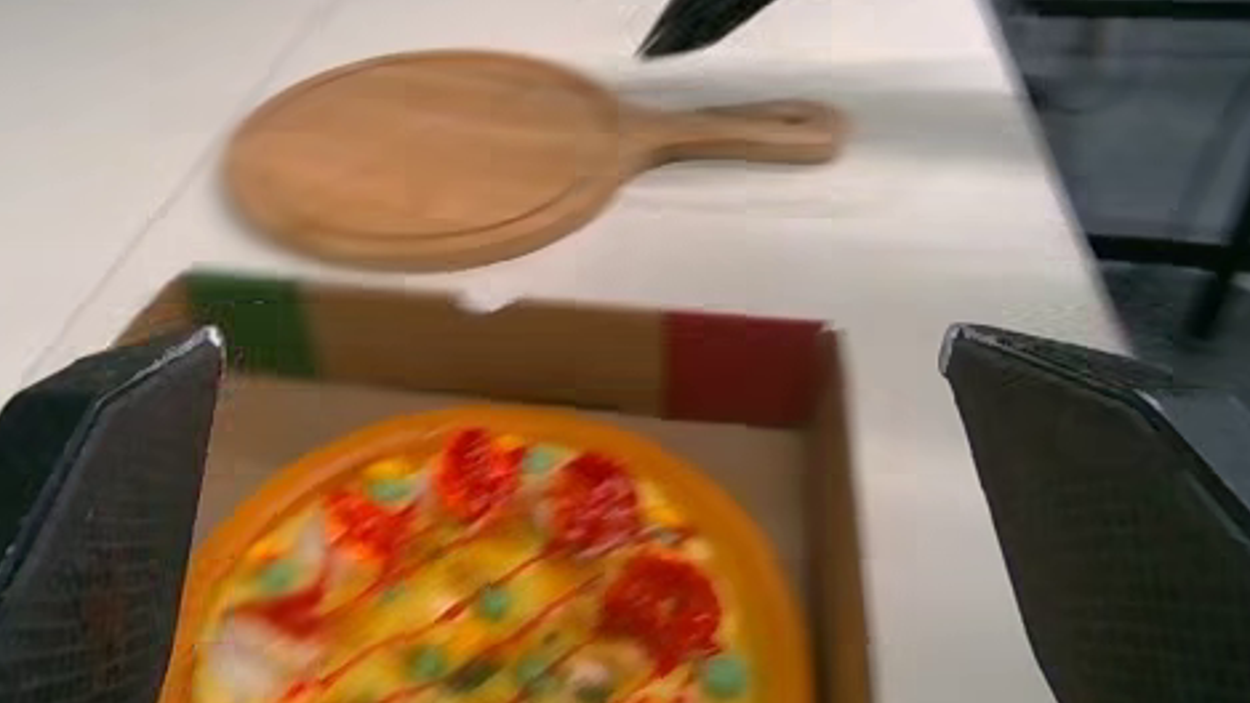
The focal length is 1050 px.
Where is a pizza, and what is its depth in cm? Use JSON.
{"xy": [475, 680], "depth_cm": 26.1}
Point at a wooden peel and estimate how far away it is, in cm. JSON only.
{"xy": [411, 161], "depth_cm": 49.1}
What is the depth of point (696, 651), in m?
0.26
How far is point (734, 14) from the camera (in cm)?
42.8
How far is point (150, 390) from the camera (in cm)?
8.1
